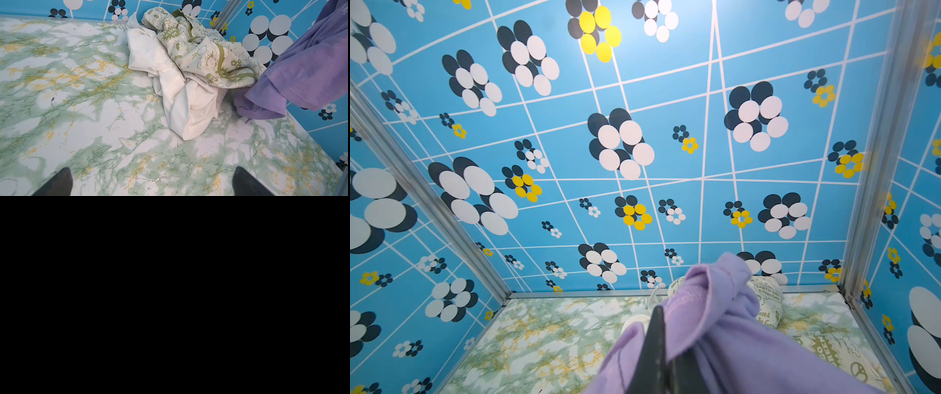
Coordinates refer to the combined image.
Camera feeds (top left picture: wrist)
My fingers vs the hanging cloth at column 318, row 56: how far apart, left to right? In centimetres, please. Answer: Roughly 30.9 cm right.
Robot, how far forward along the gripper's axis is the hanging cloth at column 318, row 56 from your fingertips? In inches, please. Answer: Something like 8.8 in.
